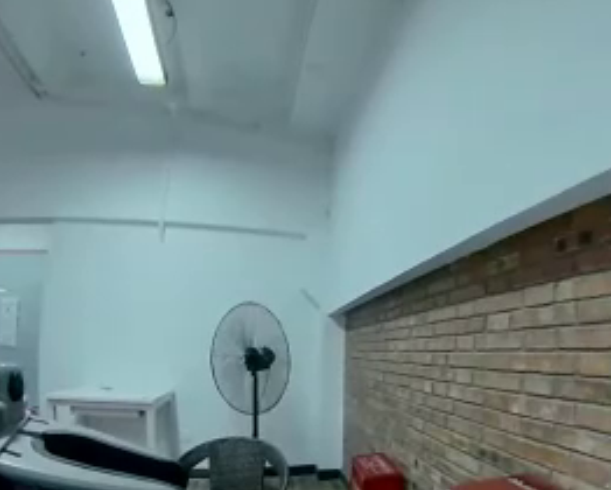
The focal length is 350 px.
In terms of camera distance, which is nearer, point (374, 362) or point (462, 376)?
point (462, 376)

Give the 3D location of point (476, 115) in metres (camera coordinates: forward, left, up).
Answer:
(0.928, -0.465, 0.389)

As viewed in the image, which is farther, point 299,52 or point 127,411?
point 299,52

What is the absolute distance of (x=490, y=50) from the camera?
0.889m

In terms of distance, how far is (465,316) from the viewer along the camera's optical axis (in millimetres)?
1083

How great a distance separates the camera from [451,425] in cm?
104.1

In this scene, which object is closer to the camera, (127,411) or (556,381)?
(556,381)

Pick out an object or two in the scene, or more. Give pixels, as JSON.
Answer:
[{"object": "ceiling strip light", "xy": [129, 1]}]

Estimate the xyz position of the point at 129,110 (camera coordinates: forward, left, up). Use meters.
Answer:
(3.323, 1.662, 1.281)

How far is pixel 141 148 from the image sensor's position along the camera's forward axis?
10.607ft

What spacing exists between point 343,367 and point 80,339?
2222 mm

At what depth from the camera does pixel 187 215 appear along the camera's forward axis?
310.6 centimetres

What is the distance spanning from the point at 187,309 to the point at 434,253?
7.630 feet

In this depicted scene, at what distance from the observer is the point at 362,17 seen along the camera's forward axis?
2113mm

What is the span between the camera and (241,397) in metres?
2.422

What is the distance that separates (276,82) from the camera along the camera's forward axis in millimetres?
2912

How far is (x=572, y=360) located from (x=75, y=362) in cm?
336.3

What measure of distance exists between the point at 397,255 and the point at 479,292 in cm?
45.0
